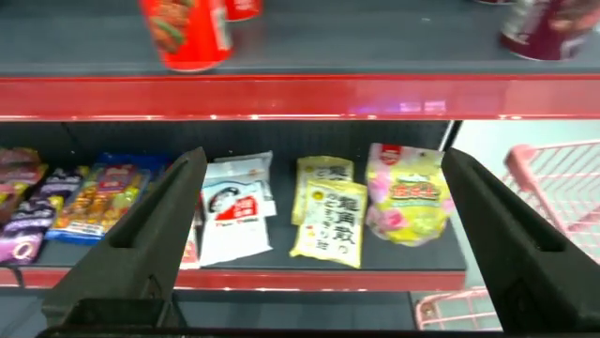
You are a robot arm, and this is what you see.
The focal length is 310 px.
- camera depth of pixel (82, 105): 11.4 in.
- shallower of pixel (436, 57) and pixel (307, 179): Pixel (436, 57).
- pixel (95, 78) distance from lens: 11.2 in.
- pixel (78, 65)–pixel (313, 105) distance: 9.0 in.
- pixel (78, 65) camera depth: 11.6 in.
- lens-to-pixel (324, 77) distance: 11.0 in.
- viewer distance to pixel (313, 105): 11.4 in.
